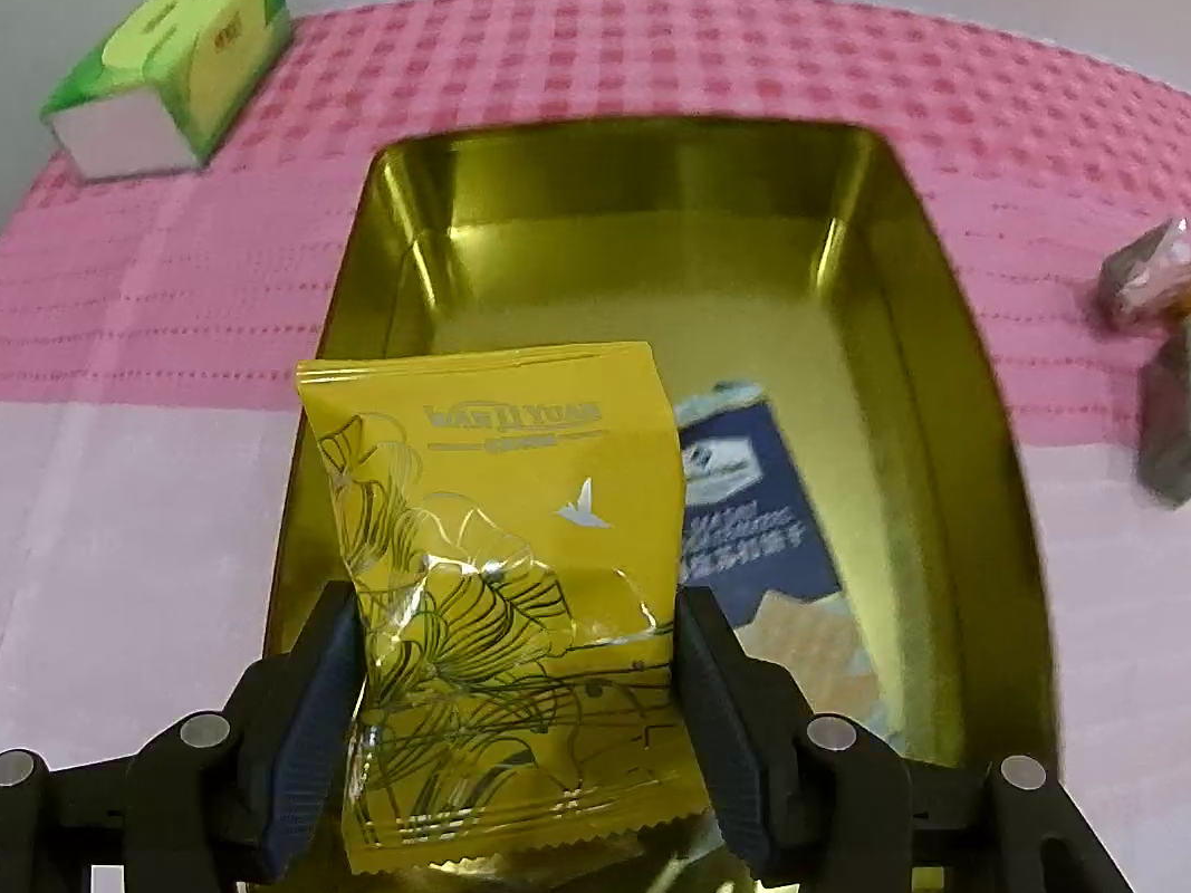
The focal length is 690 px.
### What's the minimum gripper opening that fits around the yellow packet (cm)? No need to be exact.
~5 cm

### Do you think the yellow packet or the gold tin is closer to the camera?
The yellow packet

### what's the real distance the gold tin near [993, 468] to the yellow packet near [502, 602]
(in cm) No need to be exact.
~13 cm

